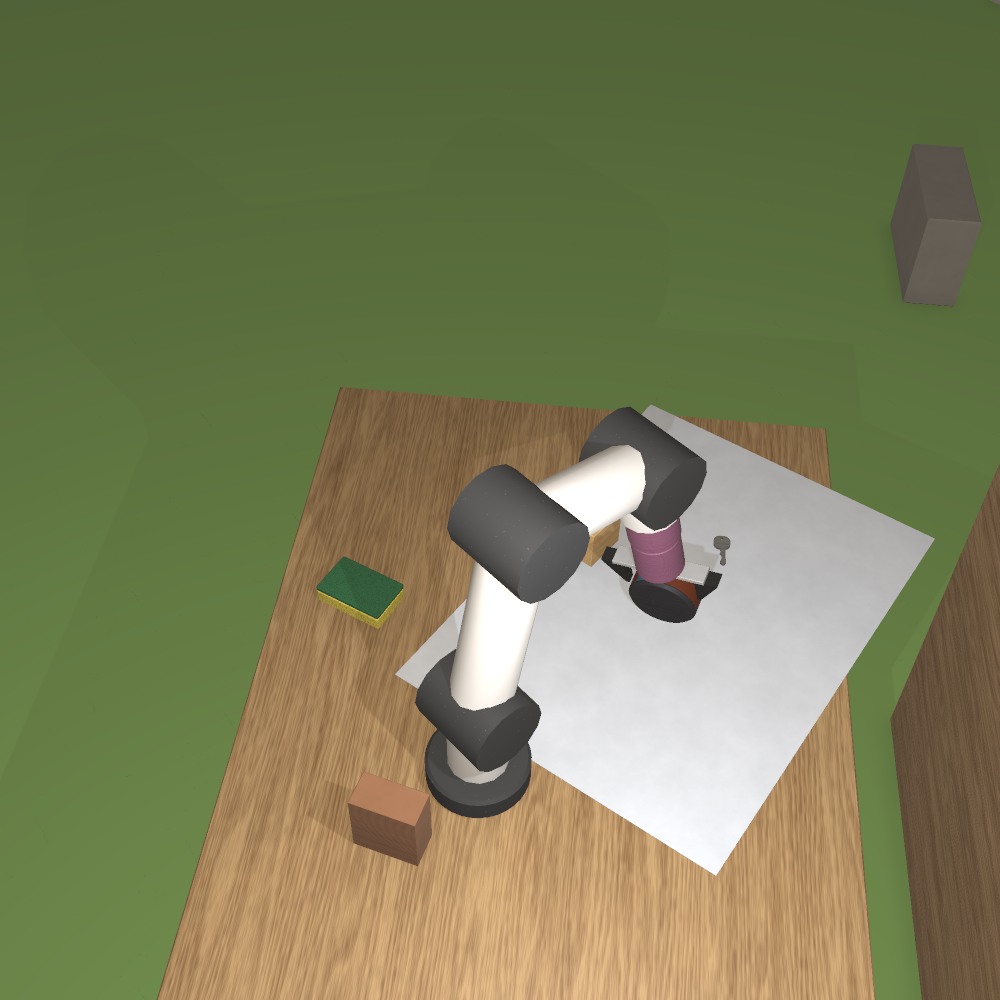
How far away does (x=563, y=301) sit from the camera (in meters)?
3.21

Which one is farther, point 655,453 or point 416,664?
point 416,664

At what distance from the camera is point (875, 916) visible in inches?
83.05

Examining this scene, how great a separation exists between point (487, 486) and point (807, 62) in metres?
3.35

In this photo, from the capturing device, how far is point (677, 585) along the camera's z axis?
4.878 ft

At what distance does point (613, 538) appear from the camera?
1676 millimetres

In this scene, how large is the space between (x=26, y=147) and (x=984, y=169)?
9.087 ft

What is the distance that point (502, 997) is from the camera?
4.193ft

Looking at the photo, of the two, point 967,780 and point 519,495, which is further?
point 967,780

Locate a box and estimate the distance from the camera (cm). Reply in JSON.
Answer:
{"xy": [390, 818], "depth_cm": 131.6}

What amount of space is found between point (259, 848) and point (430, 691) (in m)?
0.27

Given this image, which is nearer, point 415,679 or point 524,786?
point 524,786

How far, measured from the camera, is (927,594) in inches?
101.53

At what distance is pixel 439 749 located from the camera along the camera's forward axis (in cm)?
143.2

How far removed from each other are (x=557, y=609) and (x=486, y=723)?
13.41 inches

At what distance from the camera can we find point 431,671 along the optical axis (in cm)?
134.2

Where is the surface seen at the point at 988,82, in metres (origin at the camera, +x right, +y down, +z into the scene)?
(1.538, -1.314, 3.989)

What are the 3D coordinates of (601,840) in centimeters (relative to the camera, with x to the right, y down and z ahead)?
(11.2, 37.5, 139.7)

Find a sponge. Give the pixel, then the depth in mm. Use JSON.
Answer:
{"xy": [360, 592], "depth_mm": 1597}
